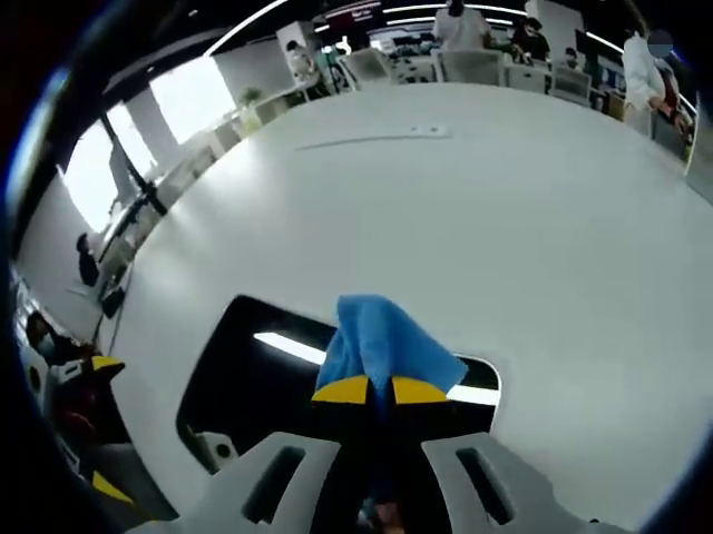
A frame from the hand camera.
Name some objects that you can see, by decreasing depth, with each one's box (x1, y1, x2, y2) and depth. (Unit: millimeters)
office chair: [213, 120, 241, 152], 3212 mm
green potted plant: [240, 87, 263, 107], 2676 mm
white power strip: [296, 125, 452, 150], 337 mm

